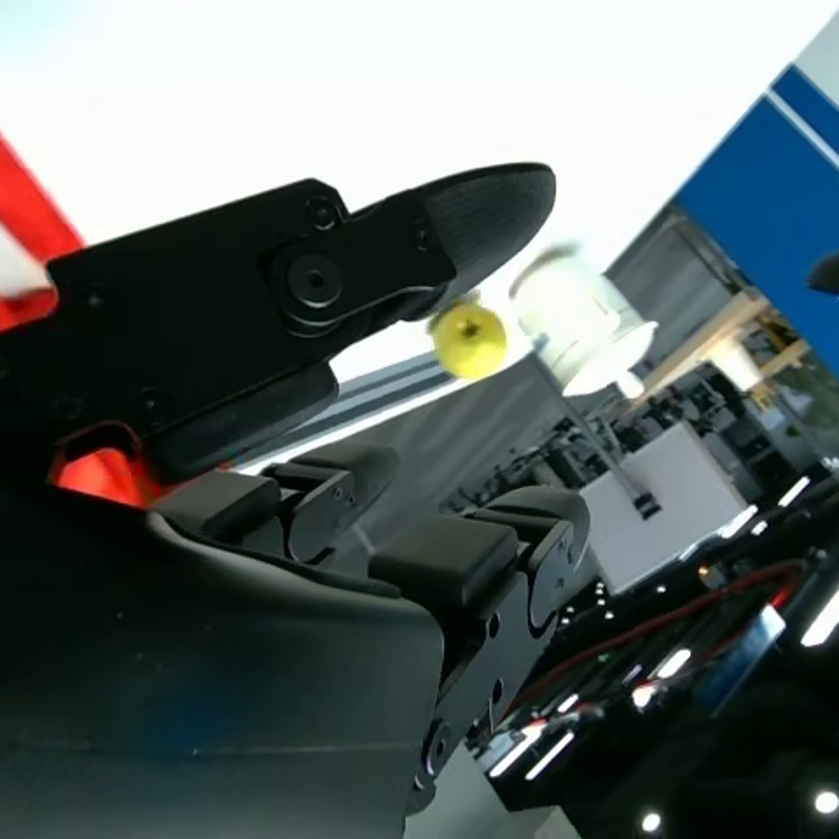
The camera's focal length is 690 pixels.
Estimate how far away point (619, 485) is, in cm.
163.9
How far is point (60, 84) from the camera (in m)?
0.207
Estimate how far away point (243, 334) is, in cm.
8.3
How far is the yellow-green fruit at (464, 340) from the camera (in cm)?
50.3
